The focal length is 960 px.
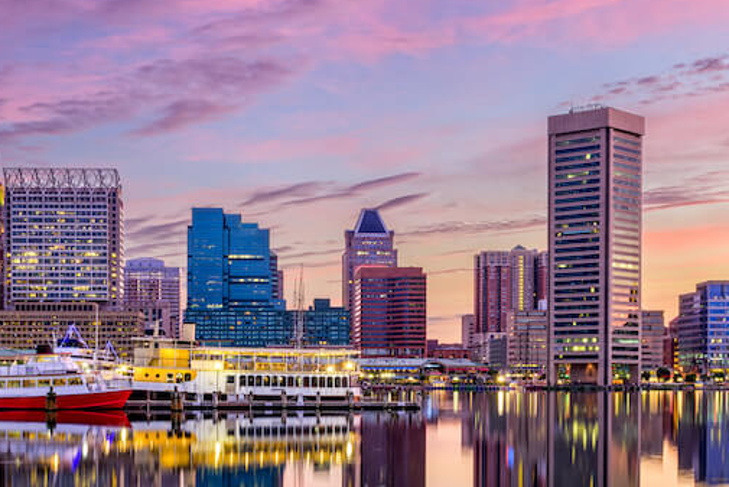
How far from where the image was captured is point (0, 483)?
58858 millimetres

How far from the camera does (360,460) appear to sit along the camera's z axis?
78066mm

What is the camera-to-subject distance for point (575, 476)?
69807 mm

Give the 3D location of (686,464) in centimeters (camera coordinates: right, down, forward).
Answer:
(2572, 1789, 7992)

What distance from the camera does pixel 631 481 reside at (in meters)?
67.1

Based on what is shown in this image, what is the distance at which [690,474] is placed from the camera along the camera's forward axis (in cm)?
7265

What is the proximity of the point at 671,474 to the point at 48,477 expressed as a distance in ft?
146

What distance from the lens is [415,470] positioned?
234 ft

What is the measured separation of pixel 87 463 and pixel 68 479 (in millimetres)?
8765

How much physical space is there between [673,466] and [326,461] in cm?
2746

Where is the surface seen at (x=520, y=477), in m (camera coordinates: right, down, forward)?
(10.84, 16.52, 68.67)

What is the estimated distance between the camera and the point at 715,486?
65855 millimetres

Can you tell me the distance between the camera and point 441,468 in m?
72.9

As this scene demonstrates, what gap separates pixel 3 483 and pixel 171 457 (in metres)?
18.0

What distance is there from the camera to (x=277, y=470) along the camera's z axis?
69179 mm

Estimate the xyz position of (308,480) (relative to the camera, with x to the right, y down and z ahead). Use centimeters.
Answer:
(-387, 1611, 6484)
